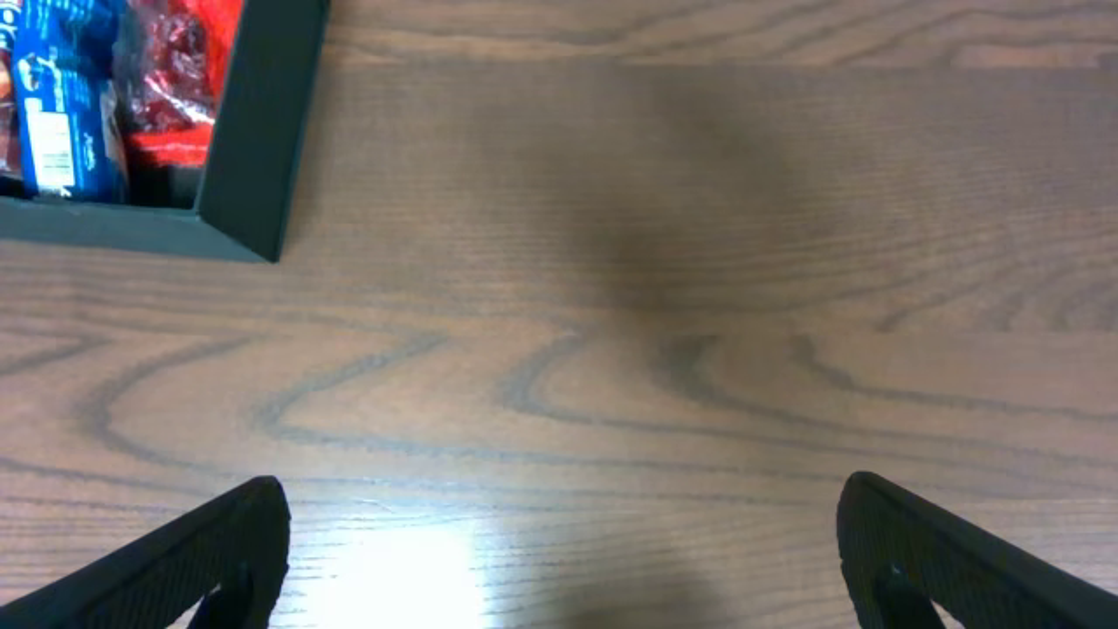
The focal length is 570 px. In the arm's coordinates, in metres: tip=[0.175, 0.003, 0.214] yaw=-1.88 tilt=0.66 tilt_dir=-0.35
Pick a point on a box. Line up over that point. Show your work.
Box: at (207, 212)
Going straight down, the gripper lands at: (543, 468)
Gap right in the picture ~ -0.157 m
Gap up in the picture ~ 0.116 m
Picture right, in the arm's axes = (cos(yaw), sin(yaw)) = (cos(-1.88), sin(-1.88)) = (-0.304, -0.953)
Picture up, in the arm's axes = (-sin(yaw), cos(yaw)) = (0.953, -0.304)
Move = gap right * picture right + gap up * picture up = -0.157 * (-0.304, -0.953) + 0.116 * (0.953, -0.304) = (0.158, 0.114) m
New position = tip + move = (0.175, 0.003) + (0.158, 0.114) = (0.333, 0.117) m
Length of the move = sqrt(0.158**2 + 0.114**2) = 0.195 m
Already lined up (within 0.02 m)? 0.195 >= 0.02, so no
